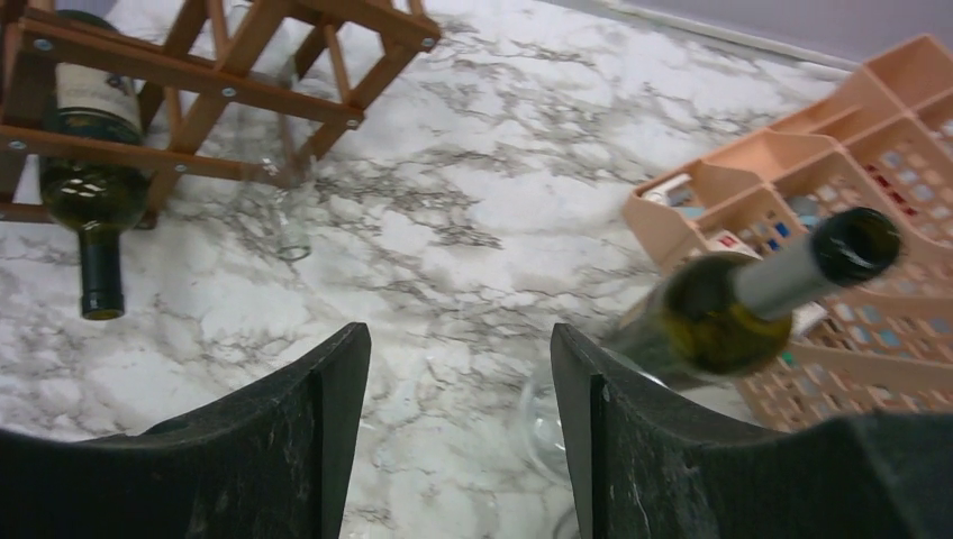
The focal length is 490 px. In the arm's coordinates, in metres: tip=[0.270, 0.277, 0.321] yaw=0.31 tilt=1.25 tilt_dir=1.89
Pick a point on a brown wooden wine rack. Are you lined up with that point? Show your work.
Brown wooden wine rack: at (47, 39)
Where the gripper would land if lowered straight down: (478, 421)
Gap right in the picture ≈ -0.252 m
Gap up in the picture ≈ 0.198 m
Picture right, in the arm's axes = (cos(yaw), sin(yaw)) = (cos(0.31), sin(0.31)) = (0.952, 0.305)
Picture up, in the arm's axes = (-sin(yaw), cos(yaw)) = (-0.305, 0.952)
Move = gap right × picture right + gap up × picture up = -0.252 × (0.952, 0.305) + 0.198 × (-0.305, 0.952) = (-0.300, 0.112) m
Target = tip + move = (0.270, 0.277) + (-0.300, 0.112) = (-0.030, 0.389) m
Length of the move = √((-0.300)² + 0.112²) = 0.320 m
Lined up (within 0.02 m)? 0.320 ≥ 0.02, so no
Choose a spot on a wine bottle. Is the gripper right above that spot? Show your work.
Wine bottle: at (702, 331)
Where the gripper would land if lowered straight down: (478, 421)
Gap right in the picture ≈ 0.122 m
Gap up in the picture ≈ 0.028 m
Picture right, in the arm's axes = (cos(yaw), sin(yaw)) = (cos(0.31), sin(0.31)) = (0.952, 0.305)
Picture up, in the arm's axes = (-sin(yaw), cos(yaw)) = (-0.305, 0.952)
Move = gap right × picture right + gap up × picture up = 0.122 × (0.952, 0.305) + 0.028 × (-0.305, 0.952) = (0.108, 0.064) m
Target = tip + move = (0.270, 0.277) + (0.108, 0.064) = (0.378, 0.341) m
Length of the move = √(0.108² + 0.064²) = 0.126 m
Lined up (within 0.02 m)? 0.126 ≥ 0.02, so no
